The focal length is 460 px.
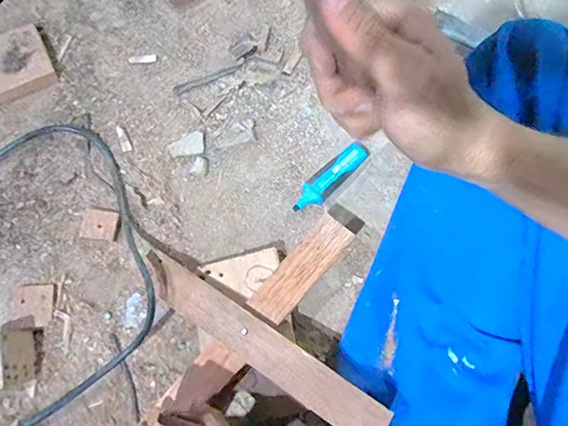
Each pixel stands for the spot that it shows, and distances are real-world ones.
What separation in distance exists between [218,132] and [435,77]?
32.2cm

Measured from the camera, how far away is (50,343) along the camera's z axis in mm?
444

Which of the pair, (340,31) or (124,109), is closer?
(340,31)

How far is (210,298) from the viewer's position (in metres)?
0.43

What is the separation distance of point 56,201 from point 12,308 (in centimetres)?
11.3

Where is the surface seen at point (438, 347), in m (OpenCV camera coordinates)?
(0.133, 0.116, 0.406)

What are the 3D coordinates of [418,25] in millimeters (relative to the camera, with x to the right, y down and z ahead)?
(66, -93, 229)

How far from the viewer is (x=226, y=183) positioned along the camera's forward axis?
0.50m

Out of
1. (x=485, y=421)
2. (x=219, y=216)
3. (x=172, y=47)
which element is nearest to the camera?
(x=485, y=421)

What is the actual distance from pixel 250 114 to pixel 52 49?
0.25 m

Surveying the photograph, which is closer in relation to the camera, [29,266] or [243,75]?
[29,266]

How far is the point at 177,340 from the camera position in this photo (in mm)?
451

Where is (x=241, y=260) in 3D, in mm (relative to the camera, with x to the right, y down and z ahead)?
(-42, 46, 457)

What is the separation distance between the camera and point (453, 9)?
1.899 feet

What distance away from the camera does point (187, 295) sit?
0.43m

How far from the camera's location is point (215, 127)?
509mm

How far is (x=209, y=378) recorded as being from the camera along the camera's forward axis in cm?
42.1

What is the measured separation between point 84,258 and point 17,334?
3.54 inches

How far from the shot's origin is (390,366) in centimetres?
43.1

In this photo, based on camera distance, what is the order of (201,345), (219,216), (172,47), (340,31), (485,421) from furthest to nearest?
1. (172,47)
2. (219,216)
3. (201,345)
4. (485,421)
5. (340,31)

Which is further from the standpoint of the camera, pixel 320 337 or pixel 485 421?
pixel 320 337

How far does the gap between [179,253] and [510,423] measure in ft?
1.07

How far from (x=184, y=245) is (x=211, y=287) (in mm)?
65
